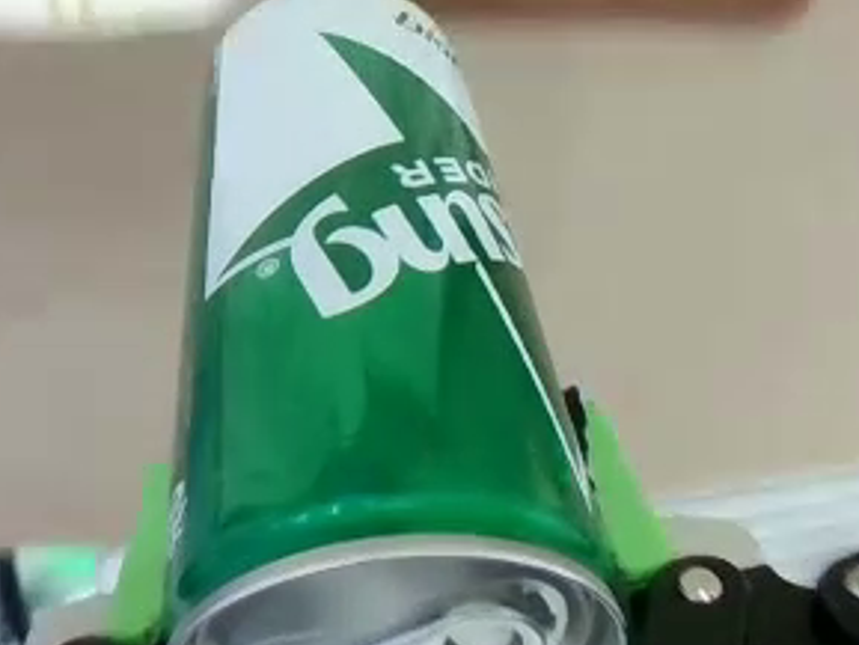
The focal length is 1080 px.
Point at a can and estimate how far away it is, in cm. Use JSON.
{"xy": [387, 557], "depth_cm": 10.1}
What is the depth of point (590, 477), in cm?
12.4
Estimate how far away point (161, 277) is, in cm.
50.3
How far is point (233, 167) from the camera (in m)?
0.16
